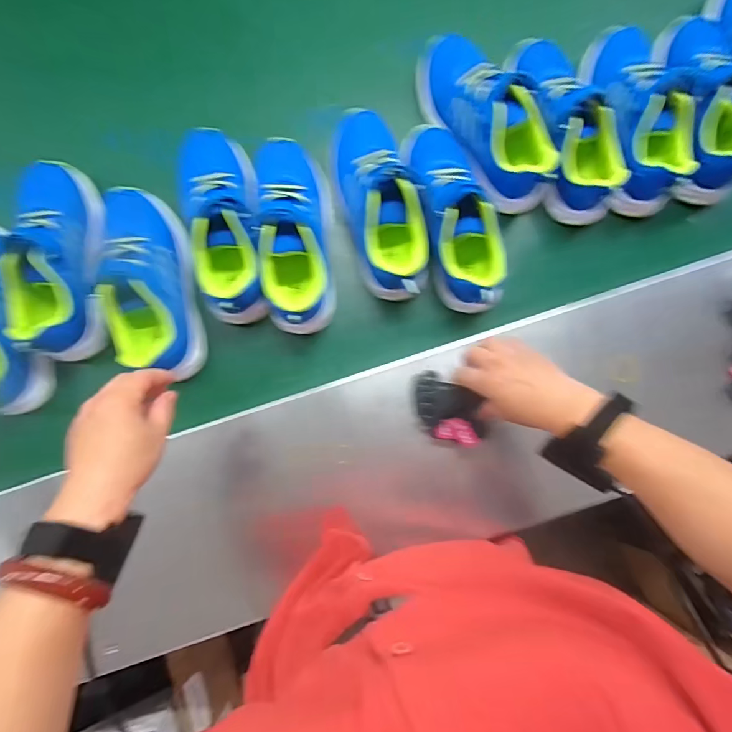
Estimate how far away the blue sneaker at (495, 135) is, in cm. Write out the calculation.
Edges: (426, 46), (543, 195)
True size across the line of sight ≈ 24.1 cm
Size in the image = √((543 - 426)² + (195 - 46)²) = 189 px
Focal length ≈ 410 px
Depth = focal length × true size / size in the image = 410 × 24.1 / 189 = 52.3 cm
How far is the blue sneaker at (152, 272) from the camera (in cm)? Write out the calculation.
Edges: (140, 189), (179, 381)
True size across the line of sight ≈ 23.4 cm
Size in the image = √((179 - 140)² + (381 - 189)²) = 196 px
Depth = focal length × true size / size in the image = 410 × 23.4 / 196 = 48.9 cm
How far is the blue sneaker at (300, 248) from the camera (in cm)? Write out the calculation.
Edges: (284, 137), (302, 335)
True size across the line of sight ≈ 24.5 cm
Size in the image = √((302 - 284)² + (335 - 137)²) = 199 px
Depth = focal length × true size / size in the image = 410 × 24.5 / 199 = 50.5 cm
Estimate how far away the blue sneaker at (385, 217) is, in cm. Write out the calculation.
Edges: (353, 109), (406, 300)
True size across the line of sight ≈ 24.3 cm
Size in the image = √((406 - 353)² + (300 - 109)²) = 198 px
Depth = focal length × true size / size in the image = 410 × 24.3 / 198 = 50.3 cm
